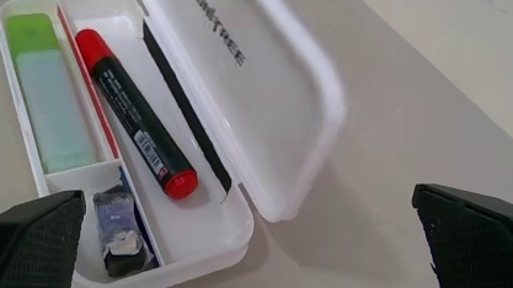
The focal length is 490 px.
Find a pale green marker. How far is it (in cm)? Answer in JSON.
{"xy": [62, 134], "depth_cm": 25.1}
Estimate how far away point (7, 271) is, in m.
0.07
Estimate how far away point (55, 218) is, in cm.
8.6
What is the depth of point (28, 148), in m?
0.24
